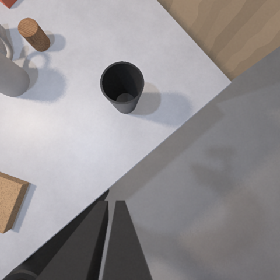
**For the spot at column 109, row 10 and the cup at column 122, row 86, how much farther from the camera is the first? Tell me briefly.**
4.5 centimetres.

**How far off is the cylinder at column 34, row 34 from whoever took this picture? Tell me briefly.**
The camera is 28.8 centimetres from the cylinder at column 34, row 34.

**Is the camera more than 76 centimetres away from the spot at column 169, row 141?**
Yes.

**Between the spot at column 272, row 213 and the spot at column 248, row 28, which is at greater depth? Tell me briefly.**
The farther one is the spot at column 272, row 213.

